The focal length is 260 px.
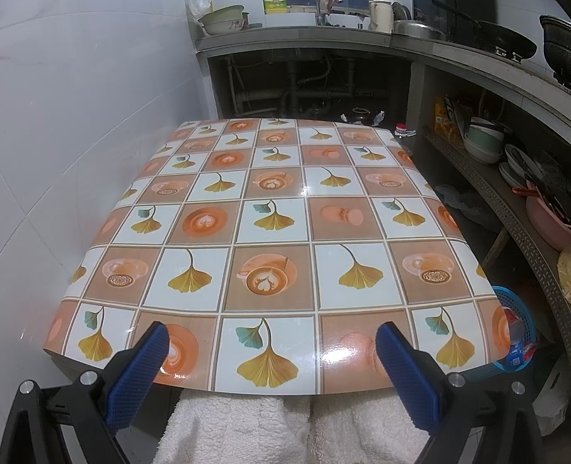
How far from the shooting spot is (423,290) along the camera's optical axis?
252mm

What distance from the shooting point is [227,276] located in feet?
0.925

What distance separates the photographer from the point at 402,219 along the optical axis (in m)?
0.341

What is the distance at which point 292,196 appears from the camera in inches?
15.43

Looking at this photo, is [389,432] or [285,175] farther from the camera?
[285,175]

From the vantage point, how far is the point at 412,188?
1.309 ft

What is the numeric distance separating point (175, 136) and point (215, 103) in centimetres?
65.2

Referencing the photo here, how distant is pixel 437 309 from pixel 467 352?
0.061m

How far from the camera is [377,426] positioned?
18.1cm

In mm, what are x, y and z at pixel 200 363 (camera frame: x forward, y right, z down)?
(205, -78, 121)

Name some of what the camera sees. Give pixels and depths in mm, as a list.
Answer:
- table (269, 225): 344 mm
- fleece robe (249, 433): 170 mm

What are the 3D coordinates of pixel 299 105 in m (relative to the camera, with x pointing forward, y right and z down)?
(1.476, 0.099, -0.801)

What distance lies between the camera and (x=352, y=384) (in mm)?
189

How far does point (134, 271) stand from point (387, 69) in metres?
1.656

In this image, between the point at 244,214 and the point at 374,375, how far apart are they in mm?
268

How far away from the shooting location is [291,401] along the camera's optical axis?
0.696 ft

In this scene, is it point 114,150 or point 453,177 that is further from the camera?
point 453,177

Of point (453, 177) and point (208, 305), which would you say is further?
point (453, 177)
